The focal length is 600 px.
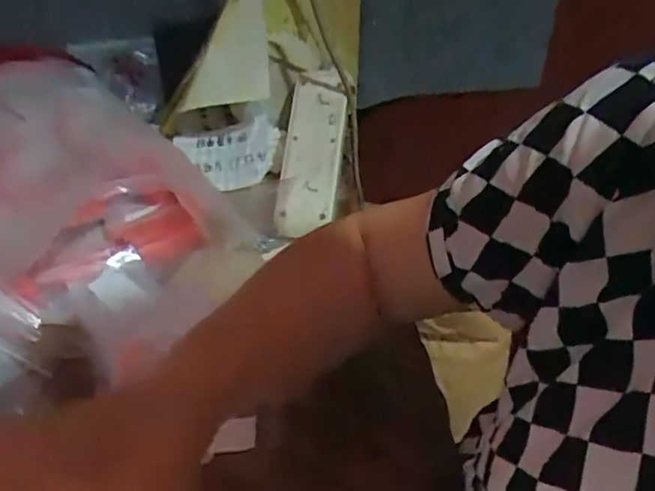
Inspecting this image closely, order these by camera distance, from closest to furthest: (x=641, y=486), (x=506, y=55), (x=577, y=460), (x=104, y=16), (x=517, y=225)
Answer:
(x=641, y=486)
(x=577, y=460)
(x=517, y=225)
(x=104, y=16)
(x=506, y=55)

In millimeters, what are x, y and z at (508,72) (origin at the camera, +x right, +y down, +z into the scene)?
(268, -256, 890)

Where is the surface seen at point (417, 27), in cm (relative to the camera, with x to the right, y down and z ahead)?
(11.4, -27.7, 76.1)

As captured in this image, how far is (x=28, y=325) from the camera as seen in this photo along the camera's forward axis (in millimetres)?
475

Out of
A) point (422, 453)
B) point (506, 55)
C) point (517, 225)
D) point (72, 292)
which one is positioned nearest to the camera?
point (517, 225)

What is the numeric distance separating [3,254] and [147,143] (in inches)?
6.48

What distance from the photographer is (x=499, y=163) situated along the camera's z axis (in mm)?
324

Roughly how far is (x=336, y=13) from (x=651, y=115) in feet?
1.80

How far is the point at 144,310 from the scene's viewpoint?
0.55m

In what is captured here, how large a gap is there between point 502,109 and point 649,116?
719mm

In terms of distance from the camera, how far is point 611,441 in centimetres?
26.3

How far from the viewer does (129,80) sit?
0.72 m

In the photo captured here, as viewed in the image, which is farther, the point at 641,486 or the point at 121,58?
the point at 121,58

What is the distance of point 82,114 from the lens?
1.891 feet

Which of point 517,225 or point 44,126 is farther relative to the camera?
point 44,126

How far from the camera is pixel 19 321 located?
0.47 metres

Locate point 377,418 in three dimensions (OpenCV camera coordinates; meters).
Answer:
(0.036, 0.125, 0.432)

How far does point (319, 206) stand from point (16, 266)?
288 mm

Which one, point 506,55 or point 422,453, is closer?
point 422,453

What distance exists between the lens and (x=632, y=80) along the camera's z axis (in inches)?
10.84

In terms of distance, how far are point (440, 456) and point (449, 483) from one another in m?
0.02

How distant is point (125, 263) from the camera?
57.6 cm

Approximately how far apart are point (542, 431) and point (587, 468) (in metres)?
0.04
